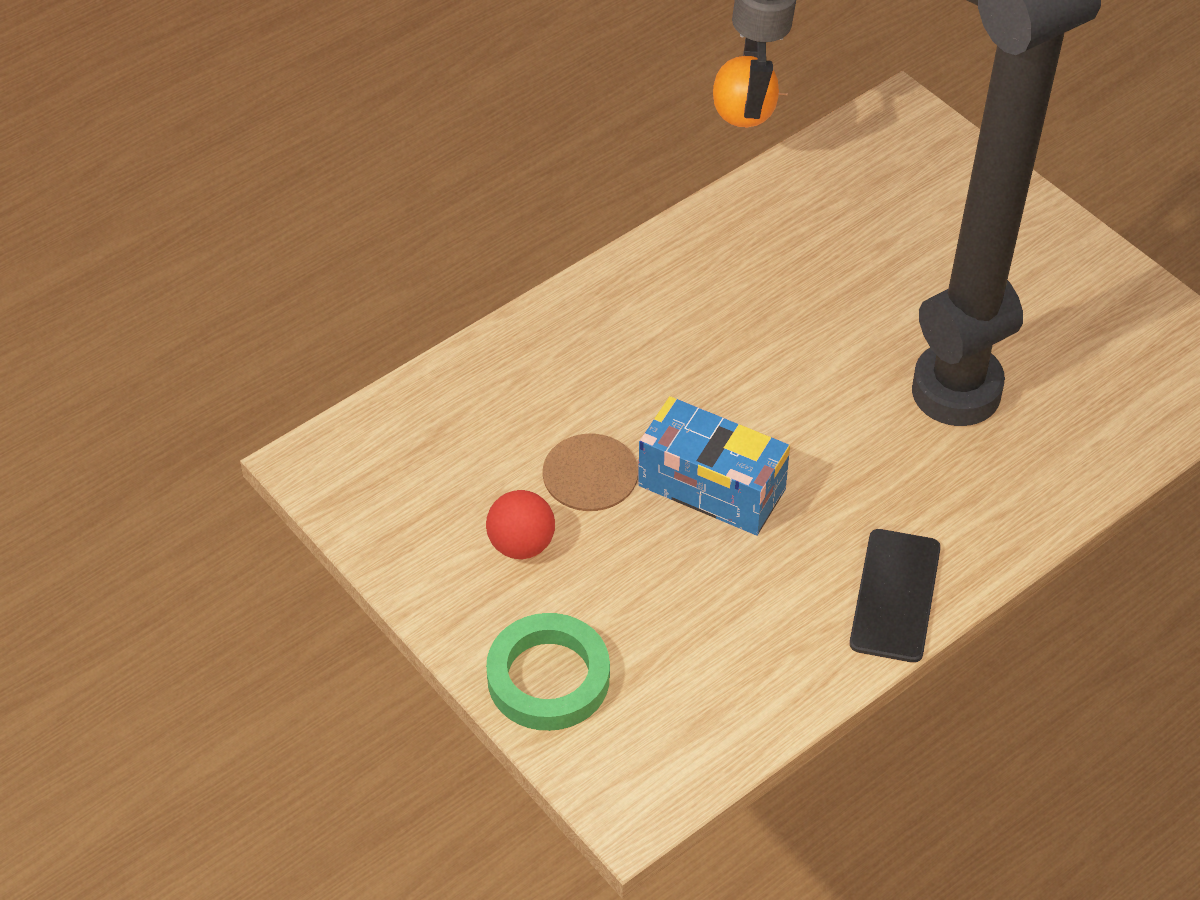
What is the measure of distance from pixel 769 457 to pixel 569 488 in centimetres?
20.6

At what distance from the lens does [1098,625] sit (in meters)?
3.186

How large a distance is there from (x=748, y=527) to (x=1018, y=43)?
0.559m

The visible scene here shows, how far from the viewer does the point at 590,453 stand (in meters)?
2.238

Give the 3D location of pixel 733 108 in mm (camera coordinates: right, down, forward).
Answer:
(142, -362, 2364)

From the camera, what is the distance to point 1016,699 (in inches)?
122.43

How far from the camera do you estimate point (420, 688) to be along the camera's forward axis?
3.124 m

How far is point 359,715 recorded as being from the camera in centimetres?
309.7

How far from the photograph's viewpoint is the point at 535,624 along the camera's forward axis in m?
2.086

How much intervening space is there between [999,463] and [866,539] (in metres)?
0.169

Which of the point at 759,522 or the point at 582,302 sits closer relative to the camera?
the point at 759,522

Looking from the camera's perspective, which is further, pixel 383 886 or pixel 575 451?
pixel 383 886

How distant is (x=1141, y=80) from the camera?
12.789ft

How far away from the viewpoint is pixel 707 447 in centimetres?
215.5

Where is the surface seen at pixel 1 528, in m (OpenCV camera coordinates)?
(-0.886, 0.116, 3.300)

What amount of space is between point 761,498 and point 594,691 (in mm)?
254

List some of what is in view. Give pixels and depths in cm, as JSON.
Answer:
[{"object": "ball", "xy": [520, 524], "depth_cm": 211.3}, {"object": "box", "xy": [713, 465], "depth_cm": 214.1}]

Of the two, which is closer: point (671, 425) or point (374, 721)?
point (671, 425)
